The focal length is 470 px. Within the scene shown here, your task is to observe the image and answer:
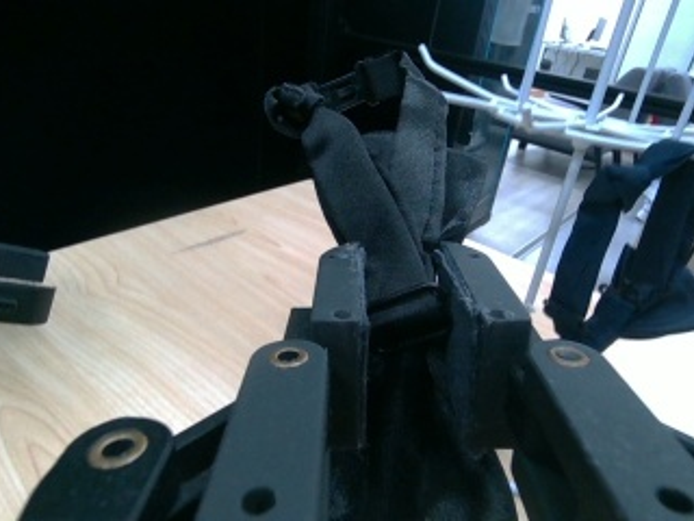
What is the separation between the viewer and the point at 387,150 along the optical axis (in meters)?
0.14

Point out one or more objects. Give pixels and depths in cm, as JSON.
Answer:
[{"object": "strap", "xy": [382, 207], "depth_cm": 11.4}]

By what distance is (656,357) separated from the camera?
0.41m

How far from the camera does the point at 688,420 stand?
1.125ft

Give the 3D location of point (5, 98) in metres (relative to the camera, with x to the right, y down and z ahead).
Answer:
(-0.661, -0.313, 0.928)

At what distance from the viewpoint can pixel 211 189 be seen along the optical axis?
1.39 metres

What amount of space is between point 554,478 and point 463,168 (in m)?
0.09

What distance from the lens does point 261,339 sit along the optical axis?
37.3 cm

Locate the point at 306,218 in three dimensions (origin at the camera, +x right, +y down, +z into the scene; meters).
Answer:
(-0.049, -0.052, 0.584)

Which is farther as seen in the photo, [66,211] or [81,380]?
[66,211]

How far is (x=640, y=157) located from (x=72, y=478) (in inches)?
8.32

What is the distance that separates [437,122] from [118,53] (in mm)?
1136

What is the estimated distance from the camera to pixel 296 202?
24.45 inches

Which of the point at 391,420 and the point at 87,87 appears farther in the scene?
the point at 87,87

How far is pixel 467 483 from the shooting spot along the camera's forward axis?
85 mm

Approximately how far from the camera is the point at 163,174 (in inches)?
49.23

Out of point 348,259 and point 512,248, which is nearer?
point 348,259

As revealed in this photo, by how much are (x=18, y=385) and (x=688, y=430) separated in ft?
1.53
